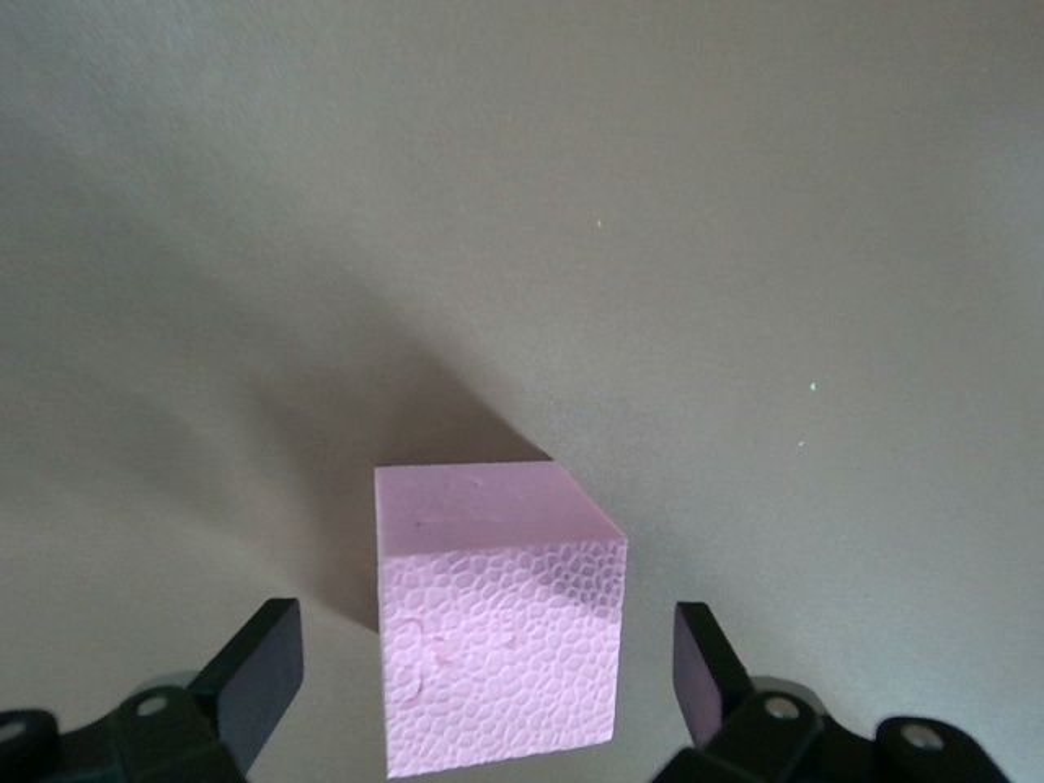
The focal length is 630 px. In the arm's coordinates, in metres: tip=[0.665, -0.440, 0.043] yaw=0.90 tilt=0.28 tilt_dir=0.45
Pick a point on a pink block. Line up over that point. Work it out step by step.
Pink block: at (501, 561)
Where the gripper would land: (487, 637)
Gap right in the picture ~ 0.002 m
Gap up in the picture ~ 0.028 m
Picture right, in the arm's axes = (cos(yaw), sin(yaw)) = (cos(0.90), sin(0.90)) = (0.622, 0.783)
Picture up, in the arm's axes = (-sin(yaw), cos(yaw)) = (-0.783, 0.622)
Move = gap right * picture right + gap up * picture up = 0.002 * (0.622, 0.783) + 0.028 * (-0.783, 0.622) = (-0.021, 0.019) m
Goal = tip + move = (0.665, -0.440) + (-0.021, 0.019) = (0.644, -0.421) m
Distance to move = sqrt((-0.021)**2 + 0.019**2) = 0.028 m
Lined up to begin with (within 0.02 m)? 0.028 >= 0.02, so no
